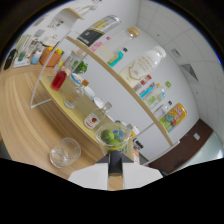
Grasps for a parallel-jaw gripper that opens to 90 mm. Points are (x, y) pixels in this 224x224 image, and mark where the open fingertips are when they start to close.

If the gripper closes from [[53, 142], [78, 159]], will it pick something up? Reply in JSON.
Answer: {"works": true}

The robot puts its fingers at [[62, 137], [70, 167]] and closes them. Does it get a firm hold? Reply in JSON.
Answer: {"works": true}

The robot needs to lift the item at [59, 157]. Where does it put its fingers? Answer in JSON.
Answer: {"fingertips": [[55, 140], [77, 163]]}

